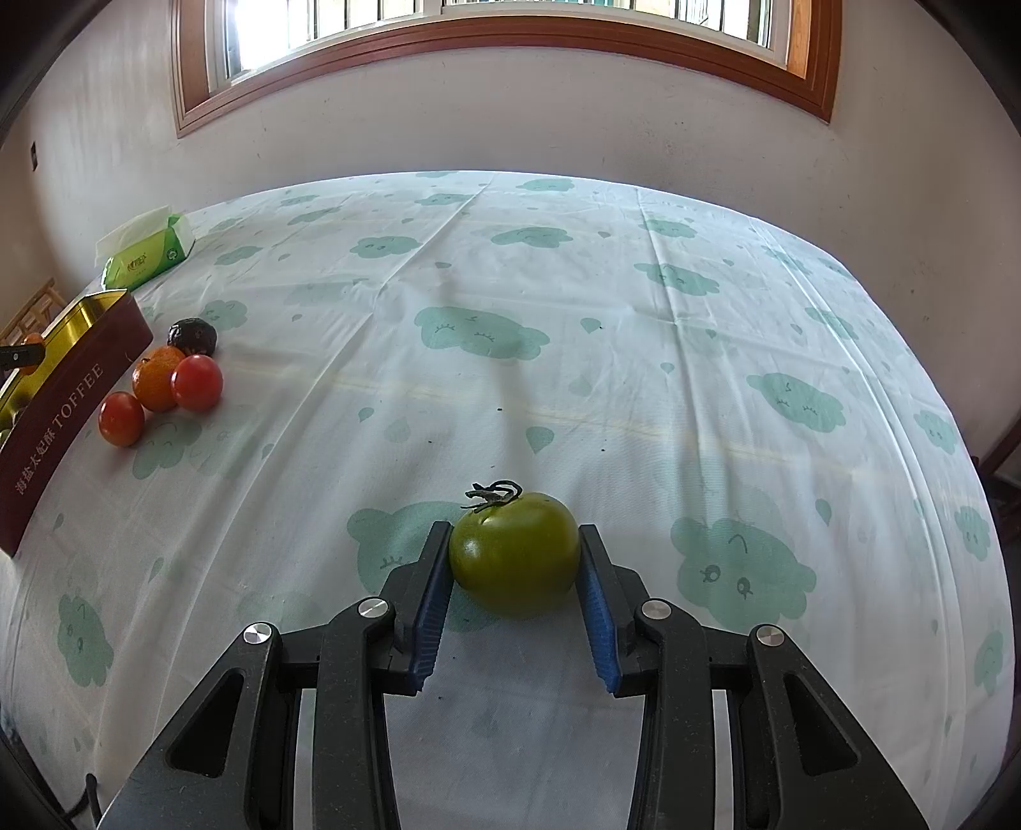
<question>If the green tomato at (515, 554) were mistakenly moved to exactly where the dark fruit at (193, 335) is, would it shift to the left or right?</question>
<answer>left</answer>
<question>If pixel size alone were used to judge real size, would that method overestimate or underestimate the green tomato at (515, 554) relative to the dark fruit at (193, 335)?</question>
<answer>overestimate</answer>
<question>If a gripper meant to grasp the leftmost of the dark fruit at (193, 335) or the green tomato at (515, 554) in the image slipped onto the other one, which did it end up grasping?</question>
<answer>the green tomato</answer>
